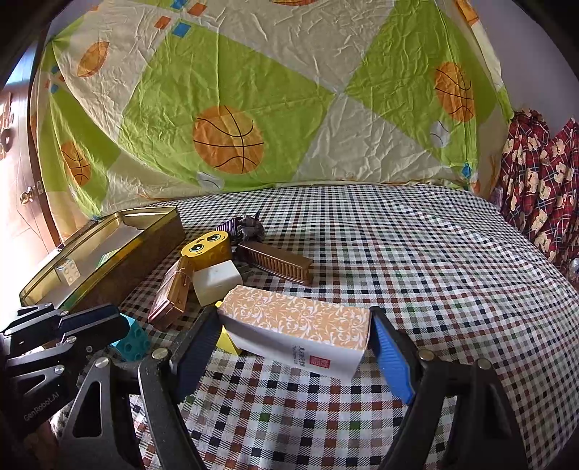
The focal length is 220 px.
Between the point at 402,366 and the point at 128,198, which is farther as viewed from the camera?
the point at 128,198

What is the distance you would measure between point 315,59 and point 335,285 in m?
0.43

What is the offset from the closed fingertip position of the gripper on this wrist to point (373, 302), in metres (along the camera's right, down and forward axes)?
(0.072, 0.011, 0.058)

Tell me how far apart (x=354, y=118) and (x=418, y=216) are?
0.775 ft

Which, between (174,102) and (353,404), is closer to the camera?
(353,404)

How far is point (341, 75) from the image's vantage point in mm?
339

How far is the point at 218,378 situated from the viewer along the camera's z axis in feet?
0.43

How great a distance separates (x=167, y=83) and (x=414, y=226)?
1.843 feet

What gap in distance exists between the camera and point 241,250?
0.25 metres

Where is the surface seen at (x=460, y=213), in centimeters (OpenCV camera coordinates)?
(32.4, -6.9, 33.4)

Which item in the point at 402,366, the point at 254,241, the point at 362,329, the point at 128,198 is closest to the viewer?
the point at 402,366

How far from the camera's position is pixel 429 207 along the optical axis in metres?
0.35

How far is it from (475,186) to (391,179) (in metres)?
0.25

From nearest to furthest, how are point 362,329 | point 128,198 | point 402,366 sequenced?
point 402,366
point 362,329
point 128,198

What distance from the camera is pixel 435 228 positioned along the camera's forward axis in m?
0.29

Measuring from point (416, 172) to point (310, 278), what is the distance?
1.334 ft

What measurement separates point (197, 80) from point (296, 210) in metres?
0.35

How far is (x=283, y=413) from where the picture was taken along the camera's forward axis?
109 mm

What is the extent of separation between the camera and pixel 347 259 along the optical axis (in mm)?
246

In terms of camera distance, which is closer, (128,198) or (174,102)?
(174,102)

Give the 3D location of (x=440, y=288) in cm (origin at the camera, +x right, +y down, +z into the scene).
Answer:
(15.1, 4.0, 18.7)

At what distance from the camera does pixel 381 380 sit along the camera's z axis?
0.398 feet

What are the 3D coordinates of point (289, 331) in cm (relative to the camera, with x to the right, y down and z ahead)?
(-0.1, 3.8, 9.7)

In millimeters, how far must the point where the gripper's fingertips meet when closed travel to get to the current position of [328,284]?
90

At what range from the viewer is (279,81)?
0.35 metres

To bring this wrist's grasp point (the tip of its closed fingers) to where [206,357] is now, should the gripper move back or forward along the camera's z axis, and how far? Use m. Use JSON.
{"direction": "back", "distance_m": 0.041}

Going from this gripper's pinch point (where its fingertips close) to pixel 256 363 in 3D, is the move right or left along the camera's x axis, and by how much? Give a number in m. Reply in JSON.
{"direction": "left", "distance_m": 0.027}
